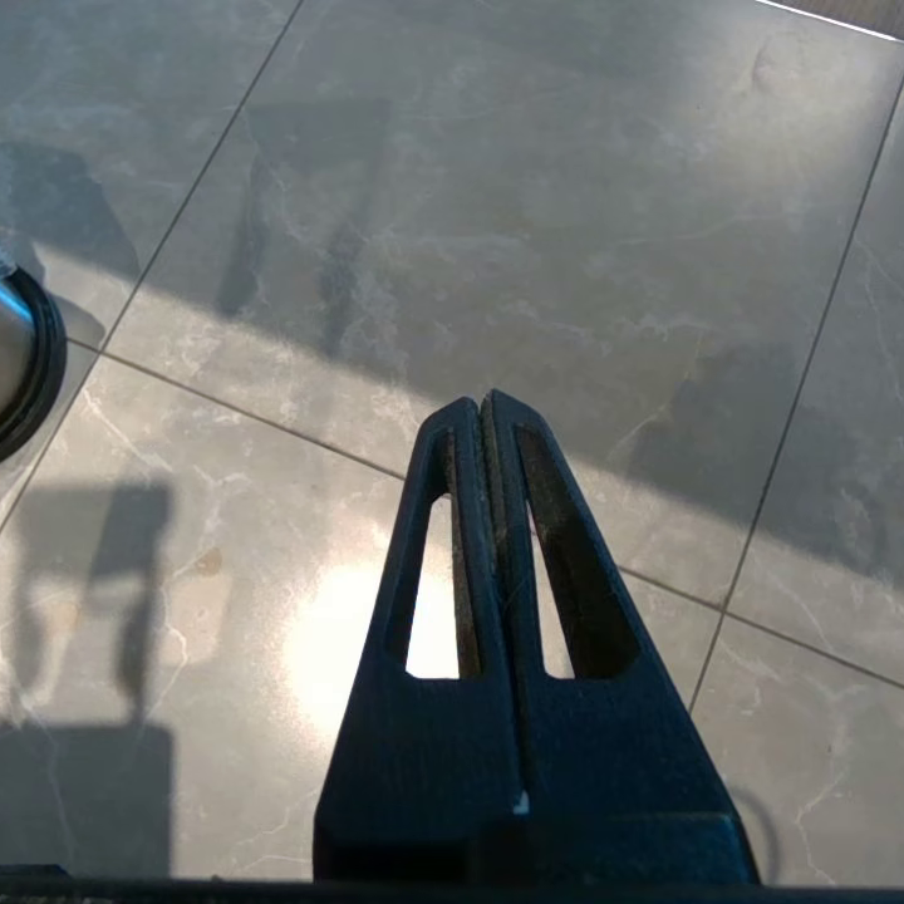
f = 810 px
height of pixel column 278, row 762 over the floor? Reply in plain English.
Its height is 0.0 cm.
